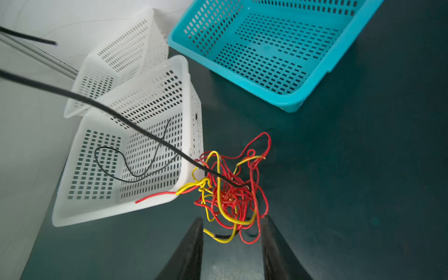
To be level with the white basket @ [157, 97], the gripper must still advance 331 mm.
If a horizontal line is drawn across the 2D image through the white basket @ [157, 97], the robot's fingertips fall below it.
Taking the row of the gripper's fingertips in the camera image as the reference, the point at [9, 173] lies above it.
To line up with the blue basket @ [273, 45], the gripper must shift right.
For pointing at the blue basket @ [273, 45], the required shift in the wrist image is up.
